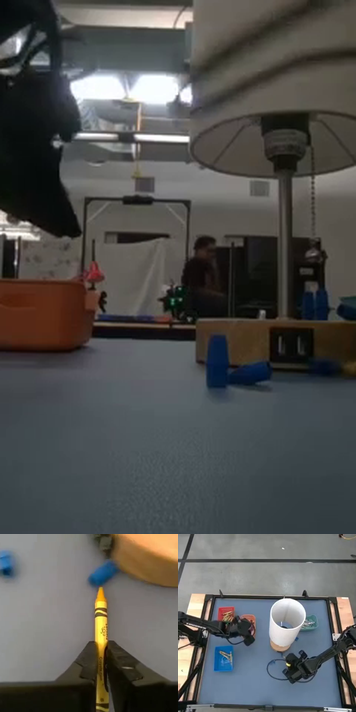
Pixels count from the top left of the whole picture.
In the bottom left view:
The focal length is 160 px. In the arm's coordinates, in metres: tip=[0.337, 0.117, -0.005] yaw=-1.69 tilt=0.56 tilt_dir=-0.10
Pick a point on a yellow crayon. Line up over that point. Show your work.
Yellow crayon: pixel (100, 615)
Going straight down, the gripper lands at: (103, 650)
Offset right in the picture ≈ -0.002 m
Offset up in the picture ≈ 0.023 m
Picture right, in the arm's axes = (cos(yaw), sin(yaw)) = (cos(-1.69), sin(-1.69)) = (-0.119, -0.993)
Picture up, in the arm's axes = (-sin(yaw), cos(yaw)) = (0.993, -0.119)
Move = offset right × picture right + offset up × picture up = -0.002 × (-0.119, -0.993) + 0.023 × (0.993, -0.119) = (0.023, -0.001) m
New position = tip + move = (0.337, 0.117) + (0.023, -0.001) = (0.360, 0.116) m
Length of the move = √(0.023² + (-0.001)²) = 0.023 m
Lined up before the move (within 0.02 m)? 0.023 ≥ 0.02, so no
